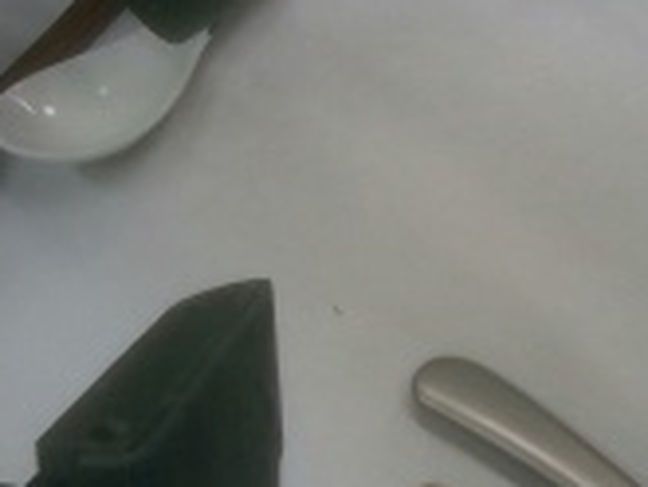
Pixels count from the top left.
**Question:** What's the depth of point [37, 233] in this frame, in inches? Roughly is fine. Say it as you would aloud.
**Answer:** Ten inches.

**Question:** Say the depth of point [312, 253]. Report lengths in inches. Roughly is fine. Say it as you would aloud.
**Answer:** Nine inches.

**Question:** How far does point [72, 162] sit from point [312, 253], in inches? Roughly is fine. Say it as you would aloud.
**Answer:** Three inches.

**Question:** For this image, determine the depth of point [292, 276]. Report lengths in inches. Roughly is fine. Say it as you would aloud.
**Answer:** Nine inches.

